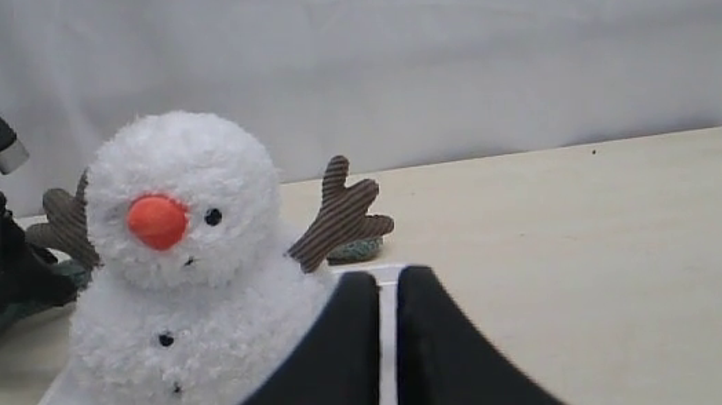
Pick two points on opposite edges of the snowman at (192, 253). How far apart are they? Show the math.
Actual size ~ 15.5 cm
Edge pixels: (84, 386), (270, 159)
Size in pixels = sqrt((270 - 84)**2 + (386 - 159)**2) = 293 px
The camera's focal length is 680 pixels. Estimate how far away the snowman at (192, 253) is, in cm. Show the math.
Distance from the camera = focal length * actual size / size in pixels = 680 * 15.5 / 293 = 36.0 cm
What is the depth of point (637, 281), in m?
0.477
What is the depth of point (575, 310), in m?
0.459
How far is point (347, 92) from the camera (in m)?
0.692
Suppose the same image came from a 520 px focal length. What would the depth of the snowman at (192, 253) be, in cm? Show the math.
Distance from the camera = focal length * actual size / size in pixels = 520 * 15.5 / 293 = 27.5 cm
